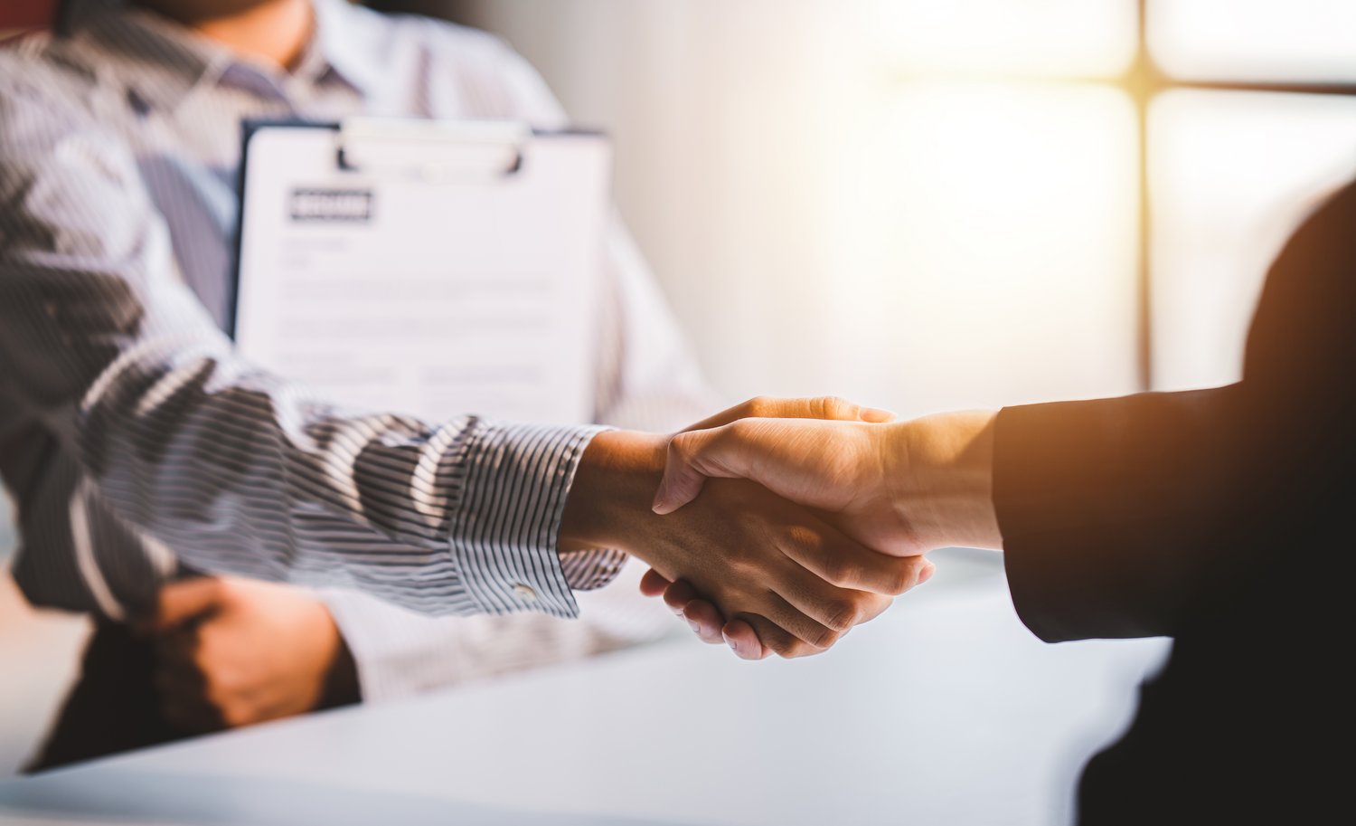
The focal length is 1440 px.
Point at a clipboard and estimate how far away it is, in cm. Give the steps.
Pixel: (425, 265)
Endpoints: (238, 238), (598, 292)
Size in the image = sqrt((598 - 238)^2 + (292 - 238)^2) = 364 px
True size ≈ 23.3 cm
Distance = focal length * true size / size in the image = 1440 * 23.3 / 364 = 92.2 cm
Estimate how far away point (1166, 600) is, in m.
0.609
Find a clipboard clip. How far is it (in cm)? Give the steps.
Pixel: (433, 148)
Endpoints: (338, 147), (522, 149)
Size in the image = sqrt((522 - 338)^2 + (149 - 147)^2) = 184 px
True size ≈ 11.7 cm
Distance = focal length * true size / size in the image = 1440 * 11.7 / 184 = 91.6 cm
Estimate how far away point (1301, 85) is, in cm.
137.9
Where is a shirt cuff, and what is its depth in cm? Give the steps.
Pixel: (522, 519)
Endpoints: (517, 424), (526, 609)
Size in the image = sqrt((526 - 517)^2 + (609 - 424)^2) = 185 px
True size ≈ 9.1 cm
Distance = focal length * true size / size in the image = 1440 * 9.1 / 185 = 70.8 cm
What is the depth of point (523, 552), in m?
0.702
